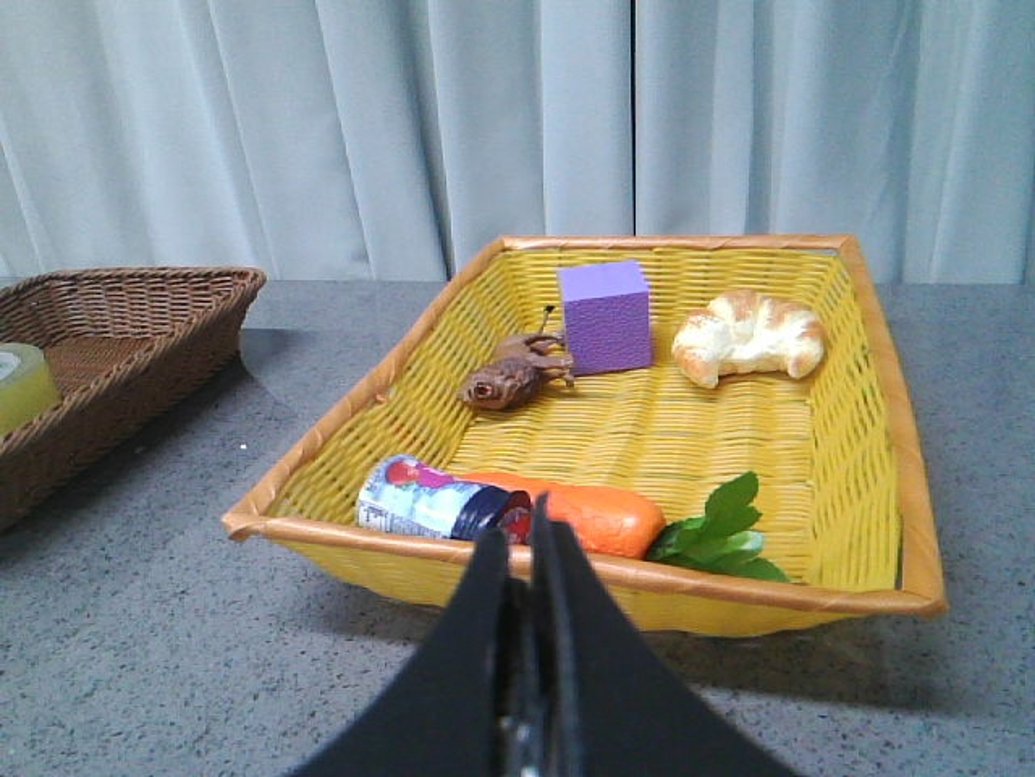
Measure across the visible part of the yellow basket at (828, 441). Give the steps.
Real size ≈ 29.7 cm
Edge pixels: (300, 440), (916, 433)
Size in pixels = √((916 − 300)² + (440 − 433)²) = 616 px
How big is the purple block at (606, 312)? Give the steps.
Real size ≈ 7.8 cm
Edge pixels: (600, 265), (614, 369)
Size in pixels = √((614 − 600)² + (369 − 265)²) = 105 px
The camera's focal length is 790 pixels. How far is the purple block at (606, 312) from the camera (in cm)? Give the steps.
Depth = focal length × real size / size in pixels = 790 × 7.8 / 105 = 58.7 cm
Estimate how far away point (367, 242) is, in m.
0.827
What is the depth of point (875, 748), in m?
0.299
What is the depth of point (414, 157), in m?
0.773
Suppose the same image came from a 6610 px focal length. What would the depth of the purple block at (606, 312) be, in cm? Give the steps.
Depth = focal length × real size / size in pixels = 6610 × 7.8 / 105 = 491.0 cm
